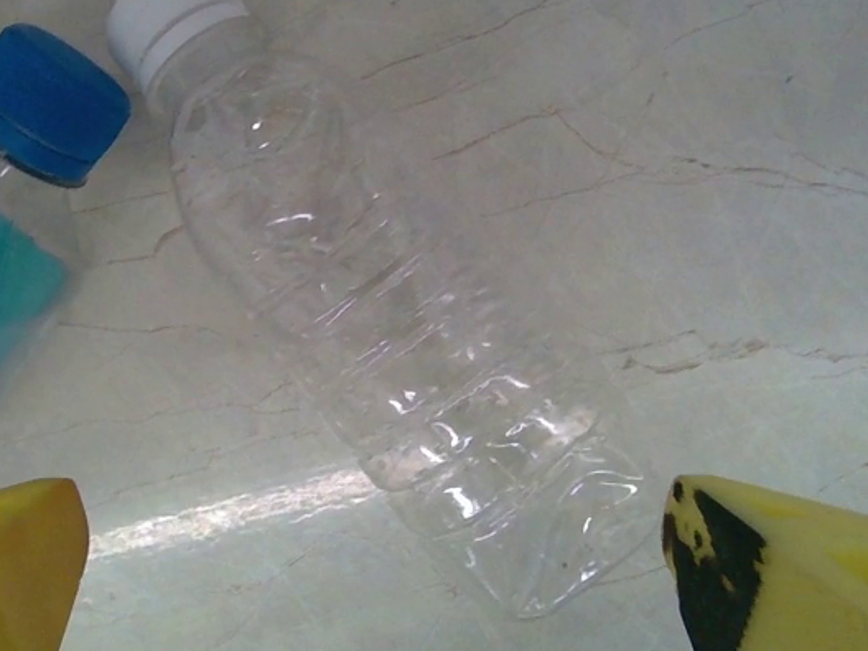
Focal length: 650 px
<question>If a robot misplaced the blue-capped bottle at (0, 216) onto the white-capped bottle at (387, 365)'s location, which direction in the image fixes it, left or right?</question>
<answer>Left</answer>
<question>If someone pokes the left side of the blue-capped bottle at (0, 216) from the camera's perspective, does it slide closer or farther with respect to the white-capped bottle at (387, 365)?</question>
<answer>Closer</answer>
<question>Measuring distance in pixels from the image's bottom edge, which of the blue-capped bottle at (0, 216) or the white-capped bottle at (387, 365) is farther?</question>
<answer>The blue-capped bottle</answer>
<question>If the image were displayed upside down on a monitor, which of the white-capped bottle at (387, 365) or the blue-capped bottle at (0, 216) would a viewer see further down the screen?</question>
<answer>The blue-capped bottle</answer>
